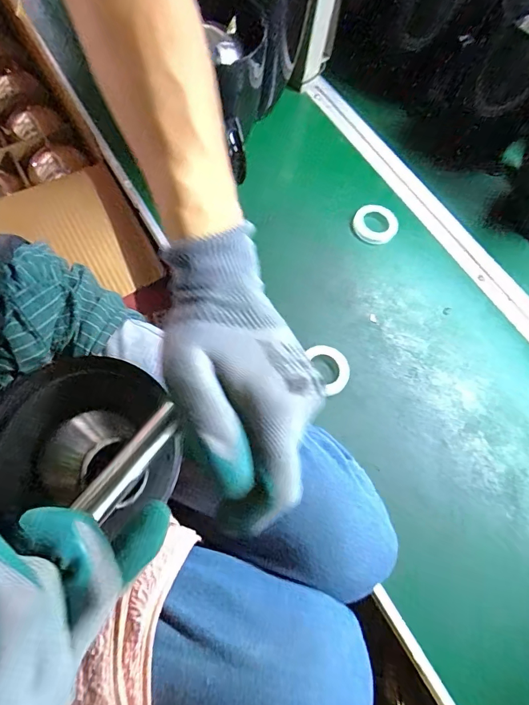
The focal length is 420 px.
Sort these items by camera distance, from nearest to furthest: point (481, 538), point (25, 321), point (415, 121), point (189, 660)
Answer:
point (189, 660) < point (25, 321) < point (481, 538) < point (415, 121)

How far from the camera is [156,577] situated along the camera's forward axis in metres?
0.289

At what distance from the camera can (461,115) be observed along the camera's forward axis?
0.644 meters

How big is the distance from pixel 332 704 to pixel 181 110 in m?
0.355

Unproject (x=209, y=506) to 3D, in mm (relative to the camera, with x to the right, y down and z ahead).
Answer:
(-45, 121, 337)

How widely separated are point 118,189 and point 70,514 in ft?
1.715

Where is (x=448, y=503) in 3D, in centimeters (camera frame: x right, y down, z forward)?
(19.7, 16.0, 46.6)

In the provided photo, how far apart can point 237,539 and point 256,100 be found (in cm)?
54.2

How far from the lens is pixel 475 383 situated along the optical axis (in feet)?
1.685

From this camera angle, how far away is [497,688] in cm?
42.7

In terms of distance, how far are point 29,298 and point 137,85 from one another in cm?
22.7

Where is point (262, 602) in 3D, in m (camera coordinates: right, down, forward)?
(-0.002, 0.167, 0.292)

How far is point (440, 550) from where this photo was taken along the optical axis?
0.456 meters

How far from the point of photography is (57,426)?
0.246 m

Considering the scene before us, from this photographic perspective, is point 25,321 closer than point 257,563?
No

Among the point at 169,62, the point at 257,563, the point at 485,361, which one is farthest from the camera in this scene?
the point at 485,361

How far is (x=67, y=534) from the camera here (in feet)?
0.607

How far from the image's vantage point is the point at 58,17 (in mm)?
750

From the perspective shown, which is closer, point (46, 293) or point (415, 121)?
point (46, 293)

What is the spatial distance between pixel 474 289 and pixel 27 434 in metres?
0.543

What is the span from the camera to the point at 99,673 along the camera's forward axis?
25.8cm

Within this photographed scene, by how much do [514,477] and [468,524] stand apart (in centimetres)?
7.4

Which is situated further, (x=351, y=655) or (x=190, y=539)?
(x=190, y=539)
